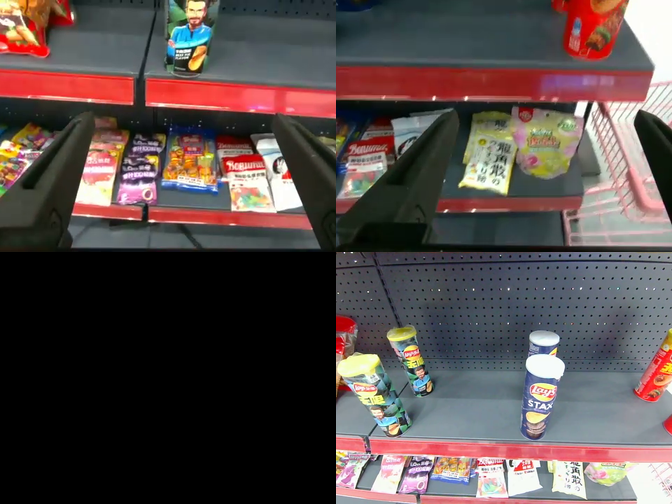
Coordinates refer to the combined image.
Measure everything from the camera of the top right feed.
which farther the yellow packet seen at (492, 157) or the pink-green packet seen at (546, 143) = yellow packet
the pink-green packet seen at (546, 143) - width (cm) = 15.3
